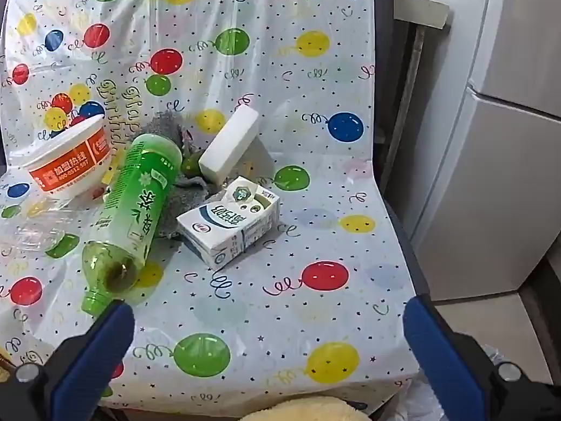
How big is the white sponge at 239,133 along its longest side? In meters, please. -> I make the white sponge at 239,133 about 0.112 m.
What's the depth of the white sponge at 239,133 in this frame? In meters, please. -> It's about 0.427 m away.
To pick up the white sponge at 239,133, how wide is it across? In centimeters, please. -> I'd put it at 4.3 cm.
